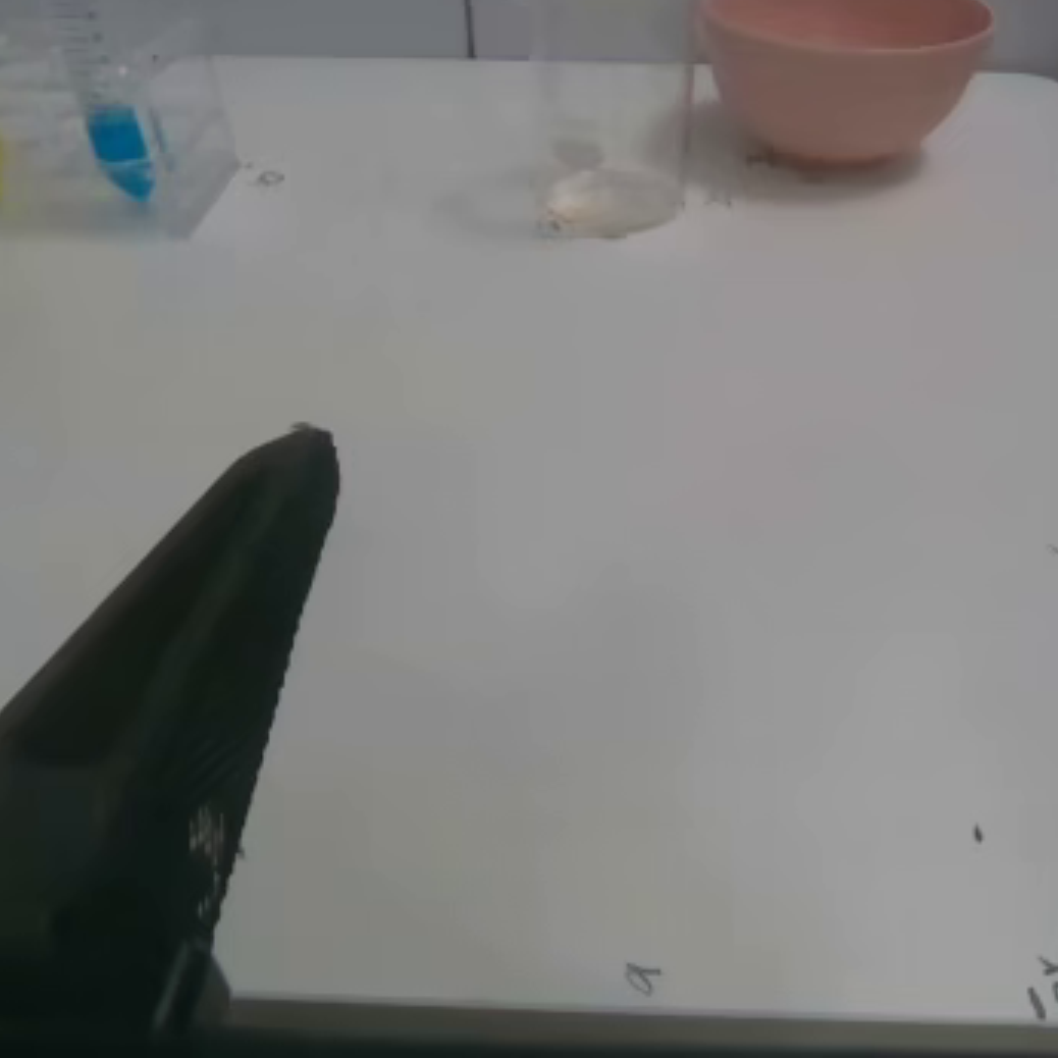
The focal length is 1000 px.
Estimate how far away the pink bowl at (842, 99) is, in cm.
48.3
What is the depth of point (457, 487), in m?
0.336
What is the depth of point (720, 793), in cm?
25.1
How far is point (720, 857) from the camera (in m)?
0.238
